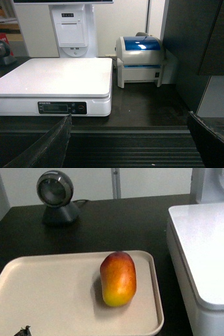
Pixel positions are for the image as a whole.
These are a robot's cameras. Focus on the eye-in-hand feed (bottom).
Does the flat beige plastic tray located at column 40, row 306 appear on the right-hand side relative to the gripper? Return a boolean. False
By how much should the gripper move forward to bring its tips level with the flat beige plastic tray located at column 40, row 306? Around 281 mm.
